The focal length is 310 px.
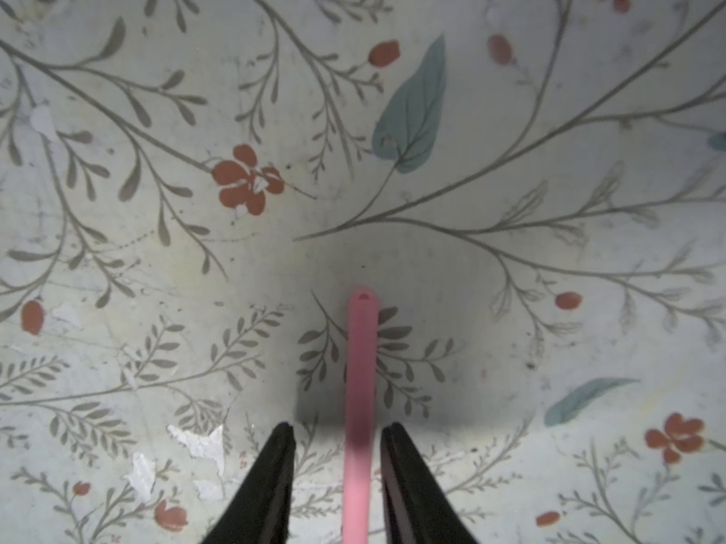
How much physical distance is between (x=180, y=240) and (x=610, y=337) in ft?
0.448

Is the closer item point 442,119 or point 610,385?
point 442,119

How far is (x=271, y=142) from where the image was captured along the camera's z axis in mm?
83

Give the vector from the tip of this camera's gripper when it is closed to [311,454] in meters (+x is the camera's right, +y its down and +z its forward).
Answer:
(-0.012, 0.010, 0.009)

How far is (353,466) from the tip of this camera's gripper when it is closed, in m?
0.015

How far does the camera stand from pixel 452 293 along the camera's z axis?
96mm

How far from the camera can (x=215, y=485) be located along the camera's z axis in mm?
105

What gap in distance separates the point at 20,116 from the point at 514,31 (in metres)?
0.135

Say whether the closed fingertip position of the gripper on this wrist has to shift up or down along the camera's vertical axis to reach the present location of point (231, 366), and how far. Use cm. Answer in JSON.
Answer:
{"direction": "up", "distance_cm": 2.1}

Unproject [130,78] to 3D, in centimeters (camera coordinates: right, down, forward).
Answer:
(-6.3, -4.8, 7.7)

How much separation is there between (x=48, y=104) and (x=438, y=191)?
0.361 ft

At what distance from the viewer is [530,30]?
0.270ft

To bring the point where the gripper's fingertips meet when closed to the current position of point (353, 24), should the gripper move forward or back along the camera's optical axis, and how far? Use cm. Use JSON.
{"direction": "back", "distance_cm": 1.7}

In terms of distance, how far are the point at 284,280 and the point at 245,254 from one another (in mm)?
14

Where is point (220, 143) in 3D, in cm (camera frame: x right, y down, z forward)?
(-4.0, -3.4, 8.2)

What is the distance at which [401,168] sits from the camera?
87 mm

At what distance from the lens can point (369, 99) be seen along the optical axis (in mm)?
83

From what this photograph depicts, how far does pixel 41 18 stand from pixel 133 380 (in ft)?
0.321

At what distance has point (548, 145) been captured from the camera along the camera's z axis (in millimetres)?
89

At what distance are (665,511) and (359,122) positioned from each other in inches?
6.48

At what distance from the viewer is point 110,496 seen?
0.340ft

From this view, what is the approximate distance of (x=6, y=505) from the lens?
0.333 ft

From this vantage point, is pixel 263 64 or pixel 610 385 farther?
pixel 610 385

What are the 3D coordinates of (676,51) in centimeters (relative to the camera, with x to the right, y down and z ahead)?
(8.3, -5.5, 8.6)
